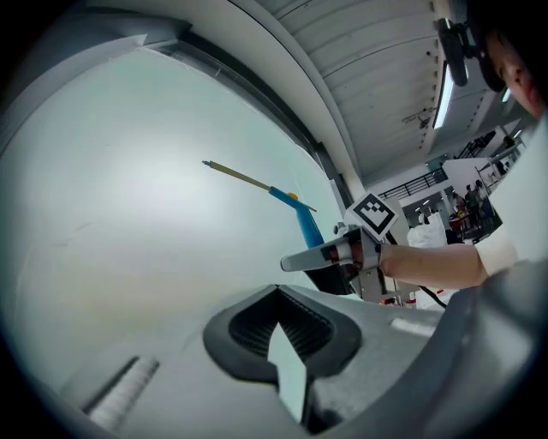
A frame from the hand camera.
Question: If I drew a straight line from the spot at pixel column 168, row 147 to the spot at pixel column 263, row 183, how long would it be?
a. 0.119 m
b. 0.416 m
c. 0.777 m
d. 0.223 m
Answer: d.

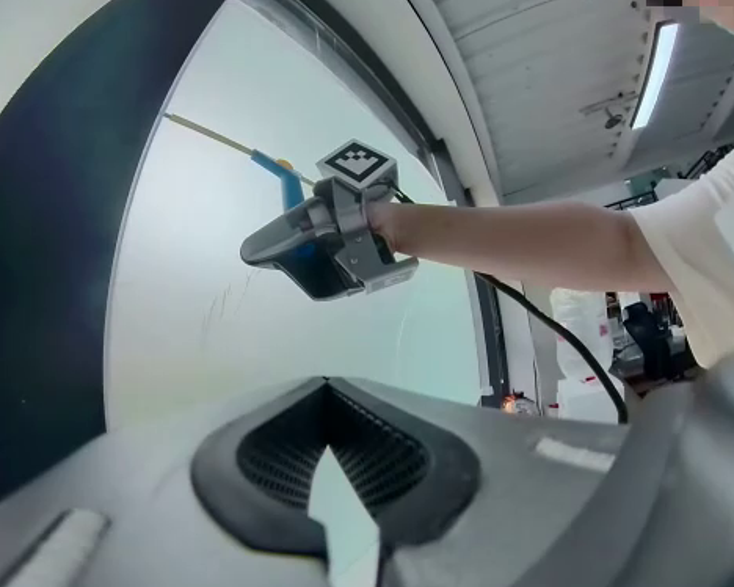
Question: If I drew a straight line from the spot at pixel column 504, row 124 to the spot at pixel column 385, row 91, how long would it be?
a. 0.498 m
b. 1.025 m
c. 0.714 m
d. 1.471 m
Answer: d.

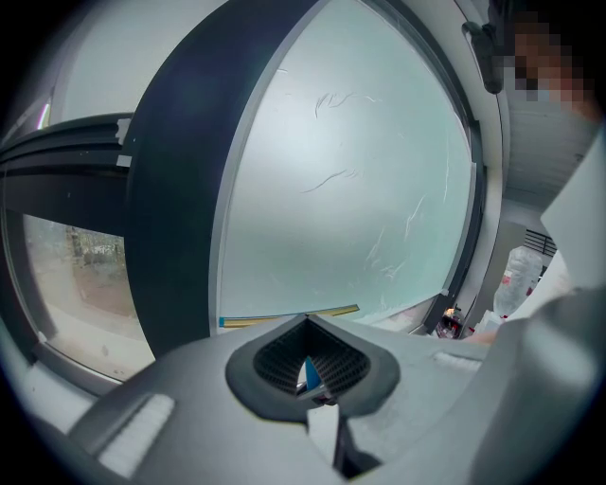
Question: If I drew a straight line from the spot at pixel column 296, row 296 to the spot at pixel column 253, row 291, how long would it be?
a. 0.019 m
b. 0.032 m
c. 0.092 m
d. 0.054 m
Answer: c.

